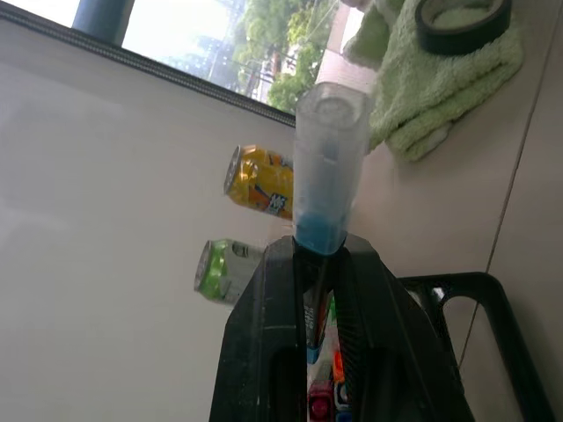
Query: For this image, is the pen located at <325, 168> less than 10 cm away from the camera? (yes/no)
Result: yes
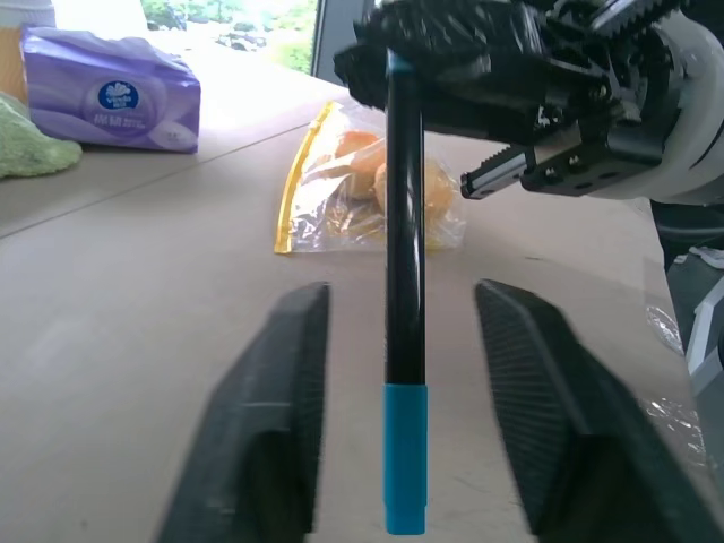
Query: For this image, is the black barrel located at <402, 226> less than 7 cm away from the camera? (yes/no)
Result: no
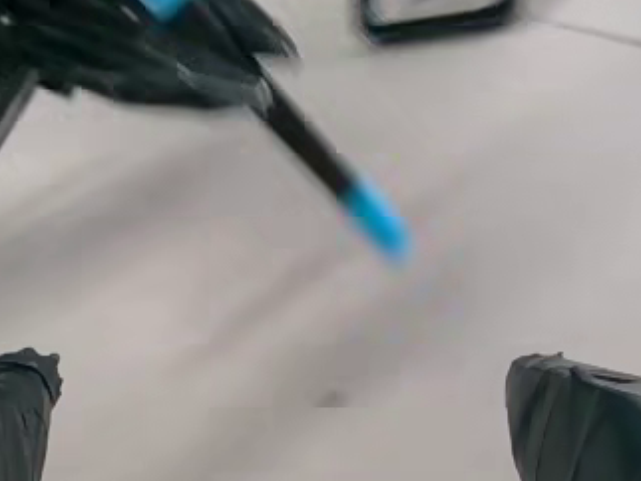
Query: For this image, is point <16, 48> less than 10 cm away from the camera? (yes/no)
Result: no
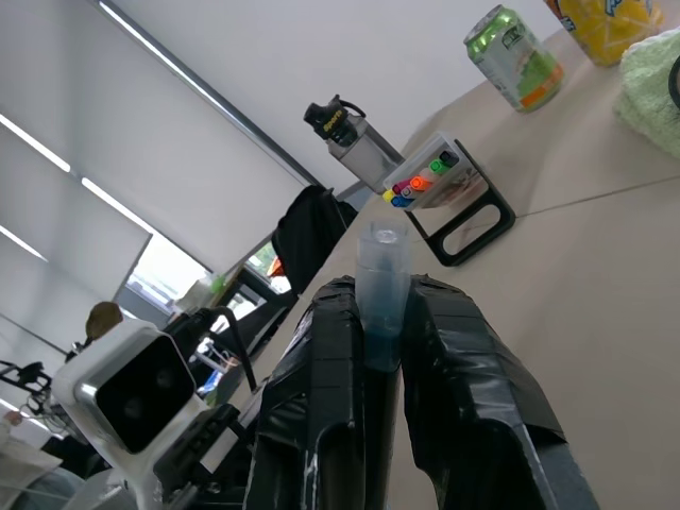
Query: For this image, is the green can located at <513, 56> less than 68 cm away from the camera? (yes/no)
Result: yes
